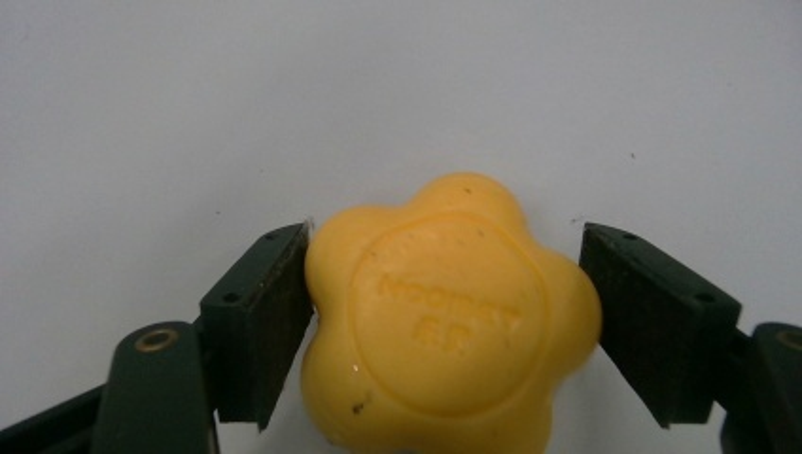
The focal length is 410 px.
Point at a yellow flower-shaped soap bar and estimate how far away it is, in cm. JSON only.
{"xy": [460, 313], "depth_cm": 7.0}
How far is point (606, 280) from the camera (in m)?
0.087
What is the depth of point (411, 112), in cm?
14.0
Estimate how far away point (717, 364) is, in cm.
6.7
